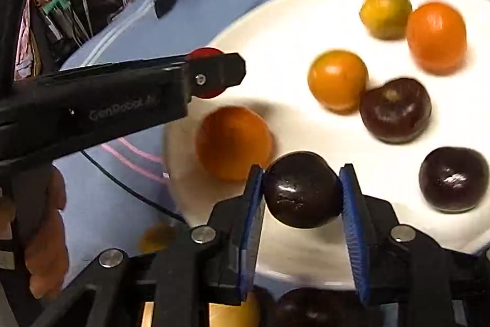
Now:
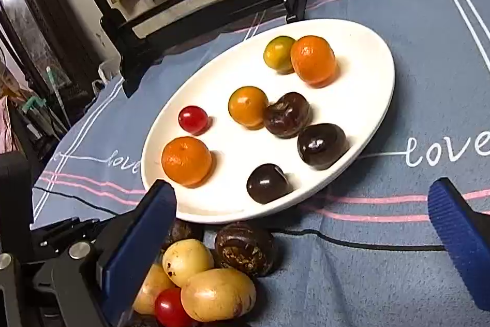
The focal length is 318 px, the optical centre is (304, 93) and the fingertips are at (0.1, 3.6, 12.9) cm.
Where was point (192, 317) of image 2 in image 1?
out of view
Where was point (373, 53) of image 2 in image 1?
out of view
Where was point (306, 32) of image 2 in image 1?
out of view
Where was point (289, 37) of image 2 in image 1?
out of view
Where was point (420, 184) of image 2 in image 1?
out of view
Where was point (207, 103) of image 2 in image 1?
[265, 52]
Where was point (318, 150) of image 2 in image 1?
[459, 190]
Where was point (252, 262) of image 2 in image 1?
out of view
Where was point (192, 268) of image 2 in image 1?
out of view
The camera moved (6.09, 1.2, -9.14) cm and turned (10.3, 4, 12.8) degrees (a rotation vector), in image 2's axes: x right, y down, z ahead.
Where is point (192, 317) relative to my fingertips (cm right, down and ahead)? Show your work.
Match in image 1: out of view, so can't triangulate
Estimated depth ~ 14.5 cm
Right of the camera ~ -6.6 cm
Down from the camera ~ 13.2 cm
From the fingertips = (right, down, depth) - fingertips = (-6.6, 13.2, 14.5) - (0.1, 3.6, 12.9) = (-6.7, 9.6, 1.6) cm
Would closing now pinch that exact spot? no
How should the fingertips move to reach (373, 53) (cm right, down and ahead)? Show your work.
Match in image 1: out of view, so can't triangulate
Estimated depth ~ 28.4 cm
Right of the camera ~ 6.3 cm
Down from the camera ~ -3.7 cm
From the fingertips = (right, down, depth) - fingertips = (6.3, -3.7, 28.4) - (0.1, 3.6, 12.9) = (6.2, -7.3, 15.5) cm
Would closing now pinch that exact spot? no
